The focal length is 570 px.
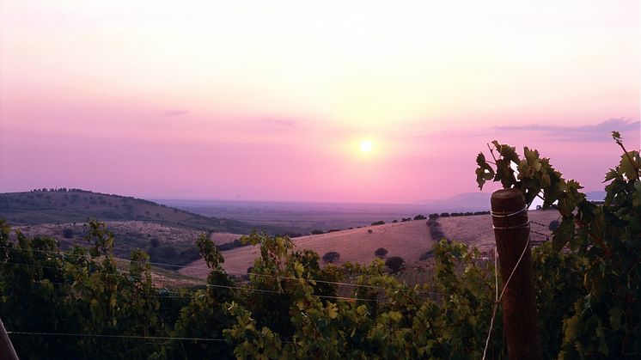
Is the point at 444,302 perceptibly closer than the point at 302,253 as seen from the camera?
Yes

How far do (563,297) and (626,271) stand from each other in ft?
7.06

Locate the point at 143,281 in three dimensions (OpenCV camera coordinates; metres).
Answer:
(-3.11, 1.79, 10.12)

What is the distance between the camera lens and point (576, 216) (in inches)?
160

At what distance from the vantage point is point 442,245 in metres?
6.50

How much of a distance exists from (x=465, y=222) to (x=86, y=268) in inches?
1928

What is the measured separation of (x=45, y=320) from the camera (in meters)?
9.07

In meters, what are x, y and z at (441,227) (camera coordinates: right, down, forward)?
(12.06, 4.72, 57.38)

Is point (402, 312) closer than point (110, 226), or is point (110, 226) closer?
point (402, 312)

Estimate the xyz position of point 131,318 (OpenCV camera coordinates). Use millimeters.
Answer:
(-3071, 2253, 9352)

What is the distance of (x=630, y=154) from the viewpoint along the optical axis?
169 inches

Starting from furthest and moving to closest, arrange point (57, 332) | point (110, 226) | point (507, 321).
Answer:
point (110, 226) → point (57, 332) → point (507, 321)

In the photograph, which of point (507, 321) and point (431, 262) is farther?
point (431, 262)

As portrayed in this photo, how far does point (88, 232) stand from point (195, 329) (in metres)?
2.52

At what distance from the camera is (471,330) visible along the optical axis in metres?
6.00

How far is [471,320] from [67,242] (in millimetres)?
62241

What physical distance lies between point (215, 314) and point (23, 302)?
301 centimetres

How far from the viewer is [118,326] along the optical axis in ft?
29.7

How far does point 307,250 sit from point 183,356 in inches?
107

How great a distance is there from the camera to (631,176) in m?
4.30

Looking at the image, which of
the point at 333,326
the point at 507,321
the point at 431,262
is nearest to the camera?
the point at 507,321

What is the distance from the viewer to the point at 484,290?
20.6ft

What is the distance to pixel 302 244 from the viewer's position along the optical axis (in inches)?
2238
